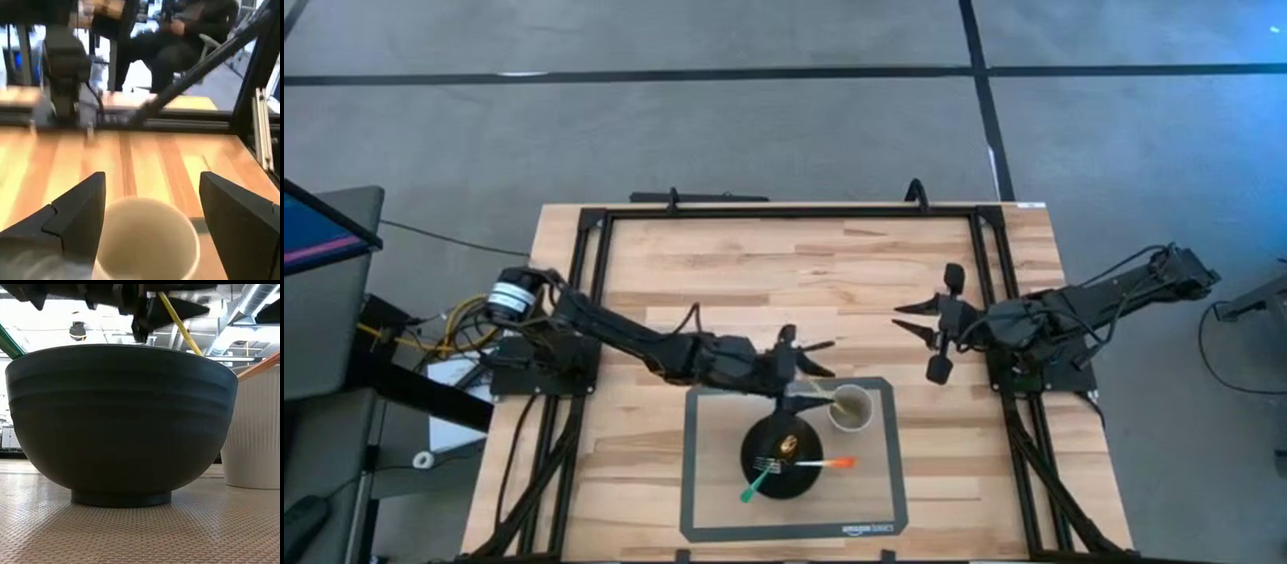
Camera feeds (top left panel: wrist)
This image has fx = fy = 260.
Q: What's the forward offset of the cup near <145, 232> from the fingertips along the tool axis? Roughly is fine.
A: It's 10 centimeters.
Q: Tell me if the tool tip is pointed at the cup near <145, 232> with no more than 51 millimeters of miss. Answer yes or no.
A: No.
